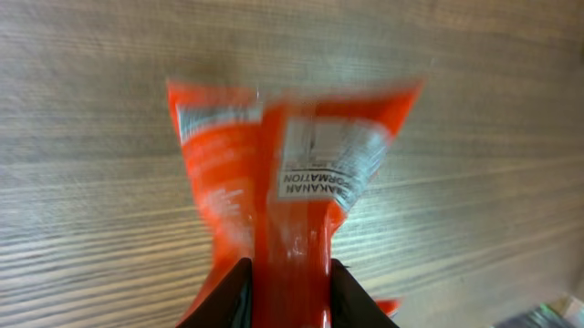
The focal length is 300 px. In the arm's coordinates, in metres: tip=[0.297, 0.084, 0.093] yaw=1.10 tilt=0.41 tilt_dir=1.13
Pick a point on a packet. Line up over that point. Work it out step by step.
Packet: pixel (283, 197)
Spot straight below the gripper: (288, 271)
Gap right in the picture ≈ 0.002 m
Gap up in the picture ≈ 0.023 m
Picture right, in the arm's axes = (cos(yaw), sin(yaw)) = (cos(1.10), sin(1.10)) = (0.454, 0.891)
Picture up, in the arm's axes = (-sin(yaw), cos(yaw)) = (-0.891, 0.454)
Move = gap right × picture right + gap up × picture up = 0.002 × (0.454, 0.891) + 0.023 × (-0.891, 0.454) = (-0.020, 0.012) m
New position = tip + move = (0.297, 0.084) + (-0.020, 0.012) = (0.277, 0.096) m
Length of the move = √((-0.020)² + 0.012²) = 0.023 m
Lined up before moving (within 0.02 m)? 0.023 ≥ 0.02, so no
